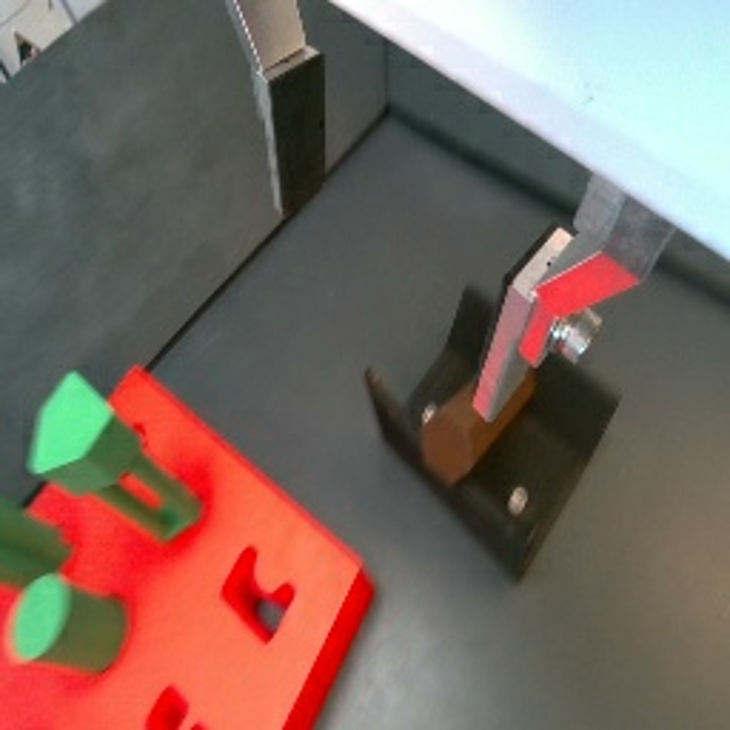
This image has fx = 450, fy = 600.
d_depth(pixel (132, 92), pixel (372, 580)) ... 99 mm
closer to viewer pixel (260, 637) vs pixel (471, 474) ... pixel (260, 637)
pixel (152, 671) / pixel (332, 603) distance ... 111 mm
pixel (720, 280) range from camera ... 323 mm
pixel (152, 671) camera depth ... 260 mm
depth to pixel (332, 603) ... 254 mm
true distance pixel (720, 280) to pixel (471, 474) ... 213 mm
